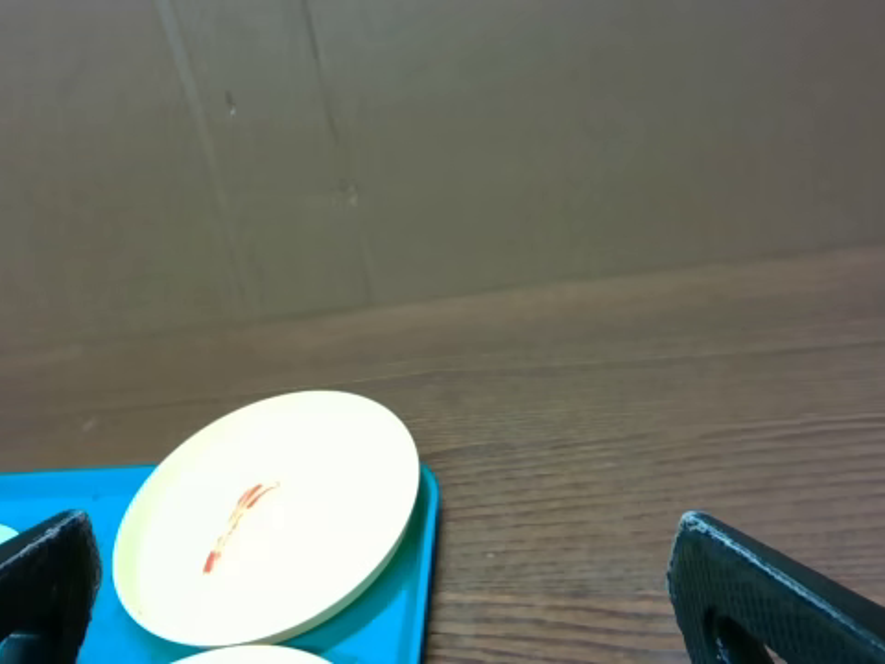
To move the plate seen at [270, 509] off the picture by the shortest route, should it be slid right or left?
A) right
B) left
B
With sorted(objs, key=lambda o: o.x), would the plate seen at [270, 509] appear after or before a detection at the image's centre column?
A) before
B) after
A
